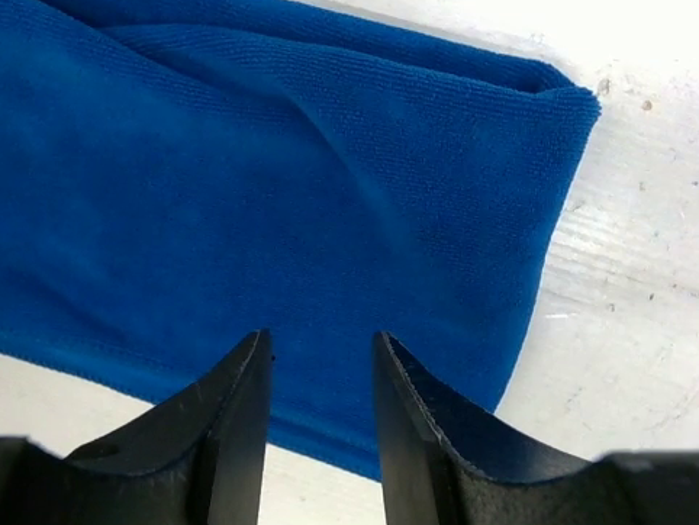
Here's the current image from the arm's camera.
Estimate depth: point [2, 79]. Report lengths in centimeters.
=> Approximately 18.3 centimeters.
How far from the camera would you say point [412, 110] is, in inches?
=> Approximately 6.9 inches.
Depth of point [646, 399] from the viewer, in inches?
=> Approximately 8.9 inches.
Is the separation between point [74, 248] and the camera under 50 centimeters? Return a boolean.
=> True
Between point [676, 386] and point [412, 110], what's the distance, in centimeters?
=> Approximately 15.0 centimeters.
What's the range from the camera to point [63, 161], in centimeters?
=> Approximately 19.6 centimeters.
